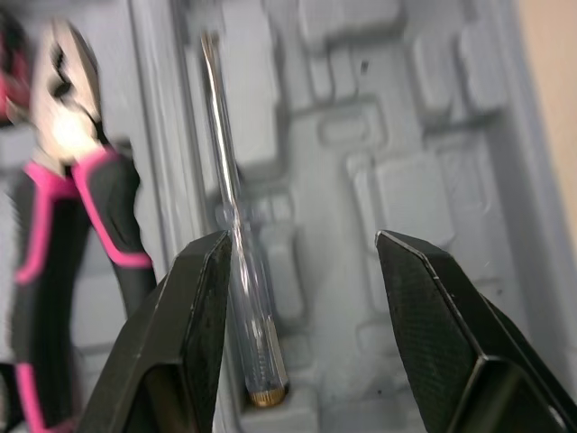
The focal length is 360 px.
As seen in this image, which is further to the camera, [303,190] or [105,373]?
[303,190]

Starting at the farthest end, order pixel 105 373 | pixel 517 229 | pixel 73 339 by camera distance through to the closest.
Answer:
1. pixel 73 339
2. pixel 517 229
3. pixel 105 373

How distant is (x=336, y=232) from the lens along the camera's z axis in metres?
0.119

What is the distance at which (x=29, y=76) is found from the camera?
0.464ft

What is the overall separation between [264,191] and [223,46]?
55mm

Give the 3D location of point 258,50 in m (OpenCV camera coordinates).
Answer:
(-0.011, -0.058, 0.123)

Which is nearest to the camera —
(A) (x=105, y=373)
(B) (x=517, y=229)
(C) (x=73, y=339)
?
(A) (x=105, y=373)

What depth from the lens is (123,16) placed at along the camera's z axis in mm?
135

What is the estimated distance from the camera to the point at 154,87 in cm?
12.7

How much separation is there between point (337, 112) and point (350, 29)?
2.8cm

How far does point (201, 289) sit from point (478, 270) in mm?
91

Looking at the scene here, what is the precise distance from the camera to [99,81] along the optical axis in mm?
133

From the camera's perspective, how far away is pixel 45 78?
0.436 ft

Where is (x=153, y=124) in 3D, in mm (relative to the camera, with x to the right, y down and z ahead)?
(-48, -33, 126)

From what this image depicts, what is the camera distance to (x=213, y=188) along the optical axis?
0.124 meters

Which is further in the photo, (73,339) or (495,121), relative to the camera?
(73,339)

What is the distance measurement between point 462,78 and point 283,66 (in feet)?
0.198

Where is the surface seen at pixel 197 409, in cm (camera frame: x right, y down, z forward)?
(-1.7, 3.7, 6.6)

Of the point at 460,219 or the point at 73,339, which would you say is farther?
the point at 73,339

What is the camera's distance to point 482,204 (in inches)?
4.52

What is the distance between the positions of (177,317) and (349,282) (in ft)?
0.220

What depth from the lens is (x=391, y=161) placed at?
0.374ft

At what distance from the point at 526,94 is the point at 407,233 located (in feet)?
0.193
